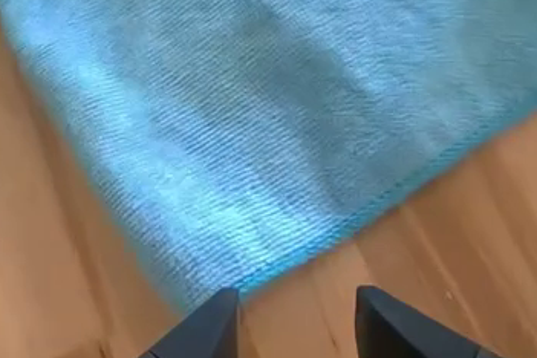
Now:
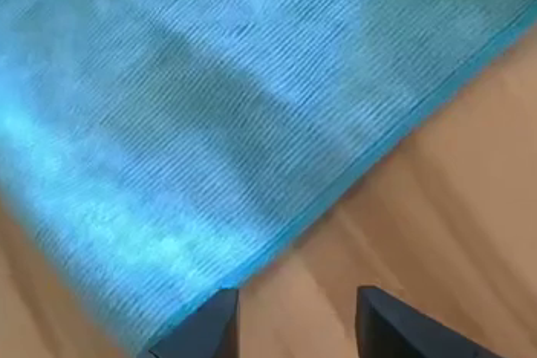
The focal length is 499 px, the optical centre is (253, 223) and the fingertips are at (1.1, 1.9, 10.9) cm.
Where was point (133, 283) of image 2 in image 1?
[194, 248]
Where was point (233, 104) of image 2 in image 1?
[314, 84]
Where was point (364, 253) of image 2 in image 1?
[425, 252]
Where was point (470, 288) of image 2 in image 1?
[529, 303]
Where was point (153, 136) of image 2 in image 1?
[229, 105]
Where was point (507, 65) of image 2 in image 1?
out of view
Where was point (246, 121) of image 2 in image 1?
[326, 103]
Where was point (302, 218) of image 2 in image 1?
[369, 209]
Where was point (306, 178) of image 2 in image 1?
[379, 170]
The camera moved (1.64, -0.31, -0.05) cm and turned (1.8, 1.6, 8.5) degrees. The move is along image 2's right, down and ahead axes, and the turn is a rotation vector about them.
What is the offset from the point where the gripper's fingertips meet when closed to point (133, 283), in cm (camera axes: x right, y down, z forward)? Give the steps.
In image 1: (194, 248)
Lens distortion: small
Corrected for the turn = (194, 248) rotated by (-1.8, -1.6, -8.5) degrees = (185, 273)
Shift in x = 185 - 133 = 52 px
Pixels from centre = 185 - 253 = -68 px
Depth = (focal length * move right - pixels from centre * move ahead) / shift = (499 * 1.64 - (-68) * (-0.05)) / 52 = (818.36 - 3.4) / 52 = 814.96 / 52 = 15.7 cm
Right of the camera = (x - centre x) * depth / focal length = (133 - 253) * 15.7 / 499 = -3.8 cm
Down from the camera = (y - centre y) * depth / focal length = (283 - 223) * 15.7 / 499 = 1.9 cm
From the fingertips = (right, down, depth) - fingertips = (-3.8, 1.9, 15.7) - (1.1, 1.9, 10.9) = (-4.9, 0.0, 4.8) cm
Is that point where the fingertips would close? no
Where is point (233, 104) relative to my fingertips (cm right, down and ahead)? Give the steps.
In image 1: (314, 84)
Lens distortion: small
Corrected for the turn = (314, 84) rotated by (-1.8, -1.6, -8.5) degrees = (280, 95)
Shift in x = 280 - 233 = 47 px
Pixels from centre = 280 - 253 = 27 px
Depth = (focal length * move right - pixels from centre * move ahead) / shift = (499 * 1.64 - 27 * (-0.05)) / 47 = (818.36 - (-1.35)) / 47 = 819.71 / 47 = 17.4 cm
Right of the camera = (x - centre x) * depth / focal length = (233 - 253) * 17.4 / 499 = -0.7 cm
Down from the camera = (y - centre y) * depth / focal length = (104 - 223) * 17.4 / 499 = -4.1 cm
From the fingertips = (right, down, depth) - fingertips = (-0.7, -4.1, 17.4) - (1.1, 1.9, 10.9) = (-1.8, -6.0, 6.5) cm
Is that point where the fingertips would close? no
